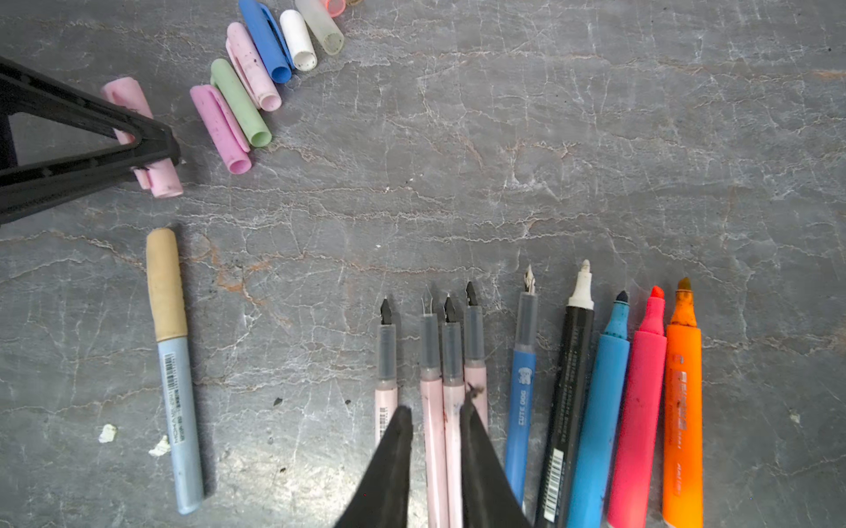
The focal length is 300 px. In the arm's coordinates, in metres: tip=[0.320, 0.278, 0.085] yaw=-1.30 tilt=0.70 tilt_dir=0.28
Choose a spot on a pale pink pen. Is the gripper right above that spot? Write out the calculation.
Pale pink pen: at (386, 342)
Where the gripper would land: (432, 389)
Offset right in the image: about -0.026 m
Offset up in the image: about 0.023 m
Image right, in the arm's axes = (cos(yaw), sin(yaw)) = (cos(-1.30), sin(-1.30)) = (0.267, -0.964)
Image up, in the arm's axes = (-sin(yaw), cos(yaw)) = (0.964, 0.267)
Move = offset right * image right + offset up * image up = -0.026 * (0.267, -0.964) + 0.023 * (0.964, 0.267) = (0.015, 0.031) m
Goal = tip + move = (0.320, 0.278) + (0.015, 0.031) = (0.335, 0.309) m
Length of the move = sqrt(0.015^2 + 0.031^2) = 0.034 m
Lined up (within 0.02 m)? 0.034 >= 0.02, so no
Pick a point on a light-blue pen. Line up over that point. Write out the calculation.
Light-blue pen: at (612, 353)
Where the gripper would land: (432, 389)
Offset right in the image: about 0.094 m
Offset up in the image: about 0.018 m
Image right, in the arm's axes = (cos(yaw), sin(yaw)) = (cos(-1.30), sin(-1.30)) = (0.267, -0.964)
Image up, in the arm's axes = (-sin(yaw), cos(yaw)) = (0.964, 0.267)
Move = offset right * image right + offset up * image up = 0.094 * (0.267, -0.964) + 0.018 * (0.964, 0.267) = (0.042, -0.086) m
Goal = tip + move = (0.320, 0.278) + (0.042, -0.086) = (0.362, 0.192) m
Length of the move = sqrt(0.042^2 + (-0.086)^2) = 0.096 m
Already lined up (within 0.02 m)? 0.096 >= 0.02, so no
